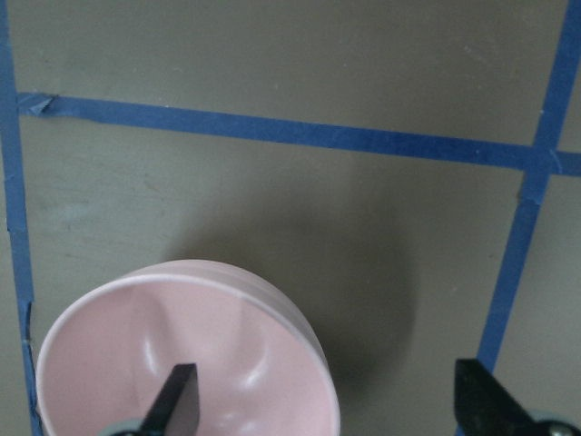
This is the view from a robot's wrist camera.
Query: Could you estimate how far pixel (475, 336) is from the camera? (in cm) Roughly is fine. Tell me briefly.
Result: The depth of pixel (475, 336) is 20 centimetres.
Query: How far does the camera sit from pixel (348, 267)? (in cm) Roughly is fine. Tell me briefly.
Result: Along the camera's viewing axis, pixel (348, 267) is 20 centimetres out.
Query: Tell me the distance from the viewpoint to pixel (187, 33). (in cm) Roughly is fine. Tell me briefly.
Result: From where the picture was taken, pixel (187, 33) is about 17 centimetres away.
Query: Report the depth value at pixel (496, 155). (in cm) Roughly is fine. Tell me briefly.
Result: In camera coordinates, pixel (496, 155) has a depth of 18 centimetres.
